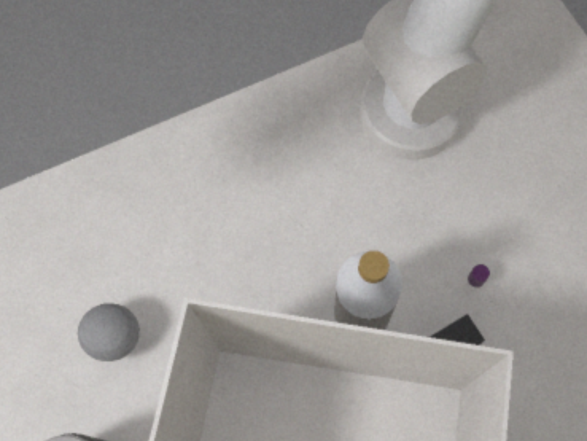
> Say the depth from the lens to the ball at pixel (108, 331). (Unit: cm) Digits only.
77.2
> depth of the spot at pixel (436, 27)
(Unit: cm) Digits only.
72.8
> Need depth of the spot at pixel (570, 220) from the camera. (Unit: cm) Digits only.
87.4
